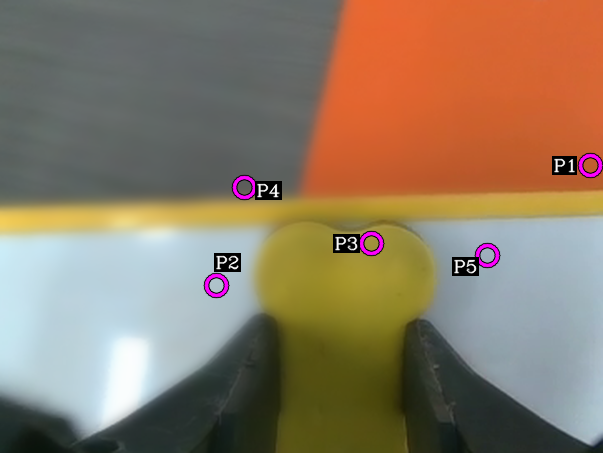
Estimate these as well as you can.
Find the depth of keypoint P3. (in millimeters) 131 millimetres
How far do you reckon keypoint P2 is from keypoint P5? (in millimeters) 61 millimetres
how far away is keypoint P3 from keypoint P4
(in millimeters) 178 millimetres
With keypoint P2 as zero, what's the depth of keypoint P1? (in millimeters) 122 millimetres
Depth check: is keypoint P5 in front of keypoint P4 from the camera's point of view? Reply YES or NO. YES
